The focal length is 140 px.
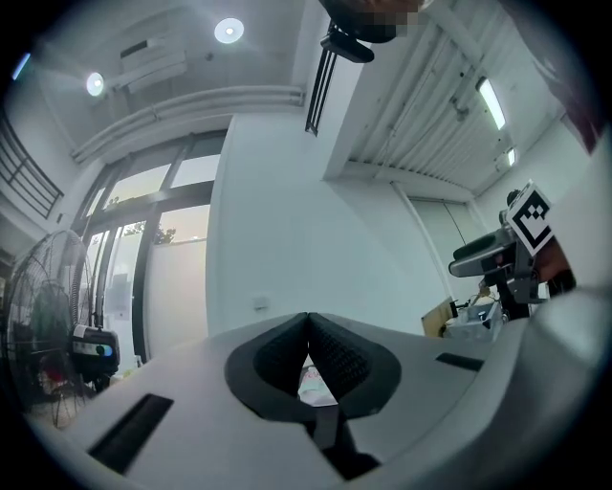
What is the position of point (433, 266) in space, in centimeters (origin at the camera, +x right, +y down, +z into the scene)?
(168.4, 30.6, 150.9)

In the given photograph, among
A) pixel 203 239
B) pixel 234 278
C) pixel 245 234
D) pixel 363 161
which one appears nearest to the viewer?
pixel 234 278

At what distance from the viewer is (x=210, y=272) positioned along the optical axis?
1.008 meters

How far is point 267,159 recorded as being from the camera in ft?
5.654

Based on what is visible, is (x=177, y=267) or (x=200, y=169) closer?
(x=177, y=267)

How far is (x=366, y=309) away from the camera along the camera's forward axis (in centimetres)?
112.5

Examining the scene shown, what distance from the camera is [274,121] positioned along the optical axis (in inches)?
92.19

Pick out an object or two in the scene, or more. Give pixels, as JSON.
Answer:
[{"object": "pouch", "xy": [315, 386]}]

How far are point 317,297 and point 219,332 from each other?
2.575 feet

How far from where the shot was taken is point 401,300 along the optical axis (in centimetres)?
121.9

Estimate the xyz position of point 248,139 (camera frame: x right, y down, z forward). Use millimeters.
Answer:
(-889, -1633, 1894)

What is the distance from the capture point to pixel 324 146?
4.843 feet

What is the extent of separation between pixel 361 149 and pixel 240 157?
165.2 cm

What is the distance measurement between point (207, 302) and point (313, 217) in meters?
1.183

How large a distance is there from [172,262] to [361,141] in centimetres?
274.6

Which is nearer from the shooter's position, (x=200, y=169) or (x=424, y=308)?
(x=424, y=308)

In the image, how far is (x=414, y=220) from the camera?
1.792 m

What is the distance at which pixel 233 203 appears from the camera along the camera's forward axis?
1.330 m
